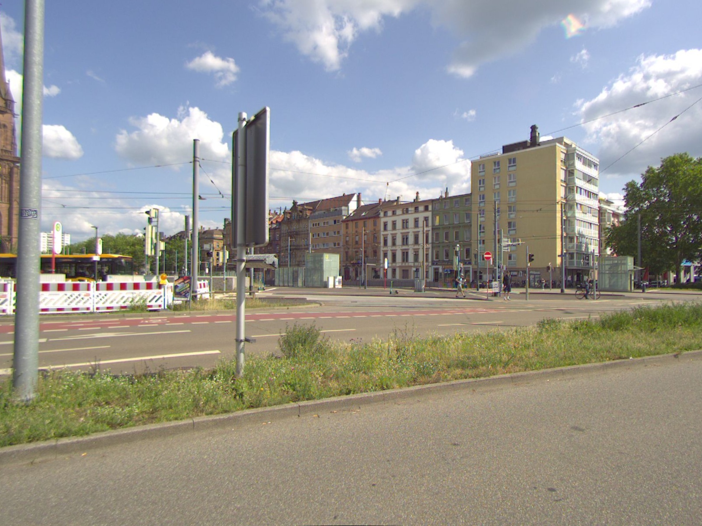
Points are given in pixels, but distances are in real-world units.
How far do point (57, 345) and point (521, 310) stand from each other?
634 inches

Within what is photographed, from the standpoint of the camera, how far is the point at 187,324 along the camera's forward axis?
11.6m

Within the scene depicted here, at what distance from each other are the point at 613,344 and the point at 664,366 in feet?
4.36

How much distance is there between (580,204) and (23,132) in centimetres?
8282

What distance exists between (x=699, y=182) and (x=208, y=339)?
234 ft

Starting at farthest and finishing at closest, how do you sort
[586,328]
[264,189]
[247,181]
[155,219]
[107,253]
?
[107,253], [155,219], [586,328], [247,181], [264,189]

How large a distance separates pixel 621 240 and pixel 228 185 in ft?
241

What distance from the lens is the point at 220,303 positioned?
678 inches

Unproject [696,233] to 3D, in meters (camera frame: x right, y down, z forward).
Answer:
(58.05, -4.71, 72.28)

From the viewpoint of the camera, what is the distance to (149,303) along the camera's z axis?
15.0 meters

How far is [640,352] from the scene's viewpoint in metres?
7.14

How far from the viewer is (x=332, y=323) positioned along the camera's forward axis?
12.3 meters

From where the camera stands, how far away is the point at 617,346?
292 inches

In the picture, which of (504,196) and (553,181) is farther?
(504,196)

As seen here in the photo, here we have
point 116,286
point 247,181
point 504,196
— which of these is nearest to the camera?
point 247,181

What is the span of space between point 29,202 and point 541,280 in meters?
63.7

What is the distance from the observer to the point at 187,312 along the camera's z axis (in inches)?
575

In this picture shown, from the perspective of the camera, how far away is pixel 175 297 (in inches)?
615

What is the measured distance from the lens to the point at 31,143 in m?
4.37

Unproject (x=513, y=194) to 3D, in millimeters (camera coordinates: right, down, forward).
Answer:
(28234, -11392, 75157)

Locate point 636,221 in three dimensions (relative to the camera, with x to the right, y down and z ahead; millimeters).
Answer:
(44415, -6238, 66933)

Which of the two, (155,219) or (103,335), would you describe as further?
(155,219)
